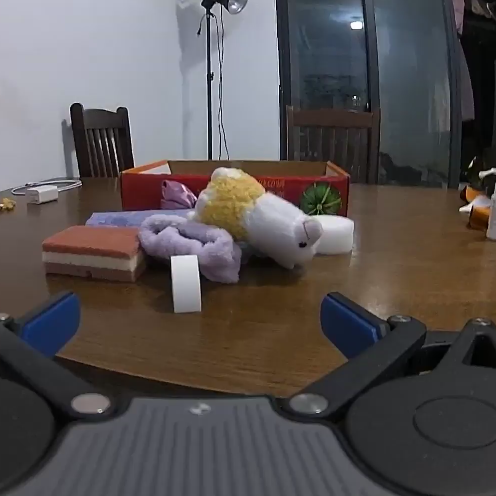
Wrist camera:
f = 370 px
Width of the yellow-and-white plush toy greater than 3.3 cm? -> yes
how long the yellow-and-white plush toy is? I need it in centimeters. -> Best guess, 10.8 cm.
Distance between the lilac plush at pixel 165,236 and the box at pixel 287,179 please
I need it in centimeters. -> 22.6 cm or so.
